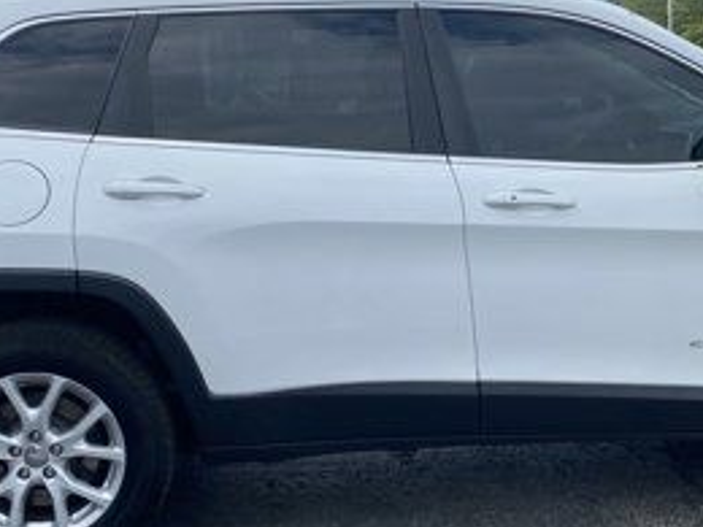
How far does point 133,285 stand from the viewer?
3.77 metres

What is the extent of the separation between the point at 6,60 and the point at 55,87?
0.56 ft

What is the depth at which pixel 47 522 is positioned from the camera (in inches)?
155

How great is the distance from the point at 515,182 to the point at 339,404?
86 centimetres

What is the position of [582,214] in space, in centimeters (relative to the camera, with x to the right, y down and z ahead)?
(70, -15, 376)

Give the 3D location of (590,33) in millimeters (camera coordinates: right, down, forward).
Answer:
(759, -729, 3932)

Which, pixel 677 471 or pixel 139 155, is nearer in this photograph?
pixel 139 155

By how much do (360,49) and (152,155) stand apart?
0.72 m

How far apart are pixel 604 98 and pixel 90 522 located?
2.04 m

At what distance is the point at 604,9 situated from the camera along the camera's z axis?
398 cm

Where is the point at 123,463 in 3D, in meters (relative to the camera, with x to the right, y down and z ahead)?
(-0.68, 0.60, 3.86)

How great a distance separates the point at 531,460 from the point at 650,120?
159cm

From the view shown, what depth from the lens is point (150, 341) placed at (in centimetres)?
385

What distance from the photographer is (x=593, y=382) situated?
3.85 m

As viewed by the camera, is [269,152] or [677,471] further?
[677,471]

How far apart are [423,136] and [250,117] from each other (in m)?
0.53

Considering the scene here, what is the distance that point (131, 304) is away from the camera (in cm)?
377

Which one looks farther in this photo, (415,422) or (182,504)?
(182,504)

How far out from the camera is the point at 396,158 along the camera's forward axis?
3827mm

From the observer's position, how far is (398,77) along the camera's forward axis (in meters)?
3.90

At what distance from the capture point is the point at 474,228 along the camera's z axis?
12.4ft
